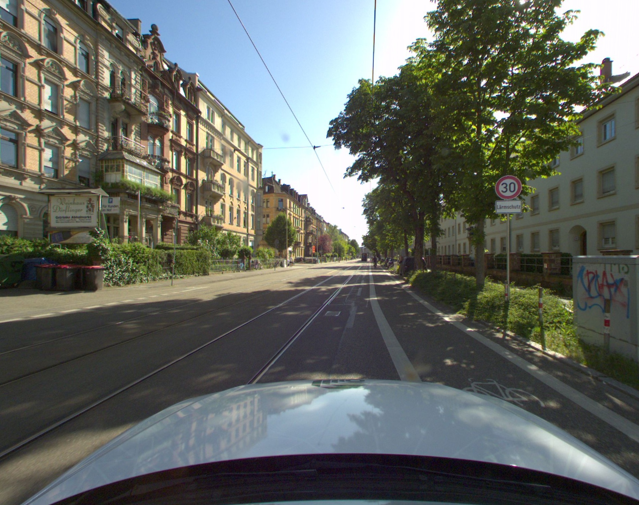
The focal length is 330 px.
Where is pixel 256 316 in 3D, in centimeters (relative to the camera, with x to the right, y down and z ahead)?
(-157, 160, 830)

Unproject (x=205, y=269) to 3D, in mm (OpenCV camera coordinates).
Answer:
(-8646, 1329, 25315)

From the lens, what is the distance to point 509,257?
670 inches

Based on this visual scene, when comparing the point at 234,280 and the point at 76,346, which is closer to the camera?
the point at 76,346

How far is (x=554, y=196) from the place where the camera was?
23337 millimetres

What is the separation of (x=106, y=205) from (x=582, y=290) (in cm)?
1817

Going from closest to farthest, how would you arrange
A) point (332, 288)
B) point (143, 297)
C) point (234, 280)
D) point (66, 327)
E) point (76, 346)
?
point (76, 346) → point (66, 327) → point (143, 297) → point (332, 288) → point (234, 280)

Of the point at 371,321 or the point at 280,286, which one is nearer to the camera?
the point at 371,321

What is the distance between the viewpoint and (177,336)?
627cm

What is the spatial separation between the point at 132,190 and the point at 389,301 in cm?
2000

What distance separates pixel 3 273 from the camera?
1420 centimetres

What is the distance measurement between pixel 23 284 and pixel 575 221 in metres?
30.4

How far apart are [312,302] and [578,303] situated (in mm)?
7061

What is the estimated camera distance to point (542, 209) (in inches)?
974

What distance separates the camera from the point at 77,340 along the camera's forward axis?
613 cm

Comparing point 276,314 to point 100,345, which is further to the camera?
point 276,314

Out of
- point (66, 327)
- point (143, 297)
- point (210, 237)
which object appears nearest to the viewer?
point (66, 327)

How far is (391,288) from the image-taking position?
15.0 meters

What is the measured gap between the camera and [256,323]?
24.1 ft

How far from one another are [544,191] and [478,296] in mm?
21251

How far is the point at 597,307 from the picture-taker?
5.03 m

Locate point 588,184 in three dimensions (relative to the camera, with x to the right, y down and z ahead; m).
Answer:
(16.66, -4.13, 19.40)

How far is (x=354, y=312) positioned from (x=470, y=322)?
9.48 ft
